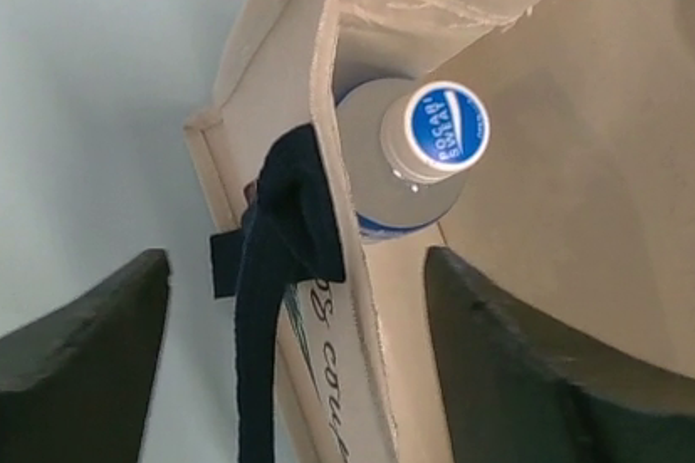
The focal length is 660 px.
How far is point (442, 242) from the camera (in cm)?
41.5
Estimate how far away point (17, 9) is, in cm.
38.6
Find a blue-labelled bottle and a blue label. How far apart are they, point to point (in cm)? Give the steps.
Blue-labelled bottle: pixel (415, 138), depth ≈ 20.5 cm
Blue label: pixel (449, 124), depth ≈ 20.8 cm
Gap across the image ≈ 1.2 cm
Depth gap = 20.8 − 20.5 = 0.3 cm
Total distance = √(gap across the image² + depth gap²) = √(1.2² + 0.3²) = 1.2 cm
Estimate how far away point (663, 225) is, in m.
0.264
